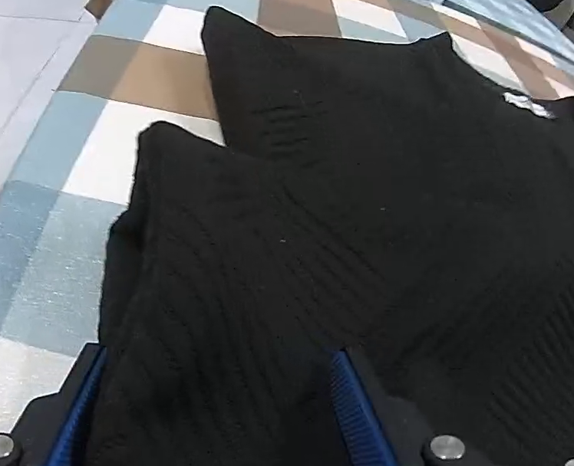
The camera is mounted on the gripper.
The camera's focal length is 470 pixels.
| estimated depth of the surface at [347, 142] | 23.0cm |
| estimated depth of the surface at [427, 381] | 14.7cm |
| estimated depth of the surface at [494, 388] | 15.2cm |
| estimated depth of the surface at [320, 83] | 26.0cm |
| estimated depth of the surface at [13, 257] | 16.0cm |
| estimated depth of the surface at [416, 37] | 42.6cm |
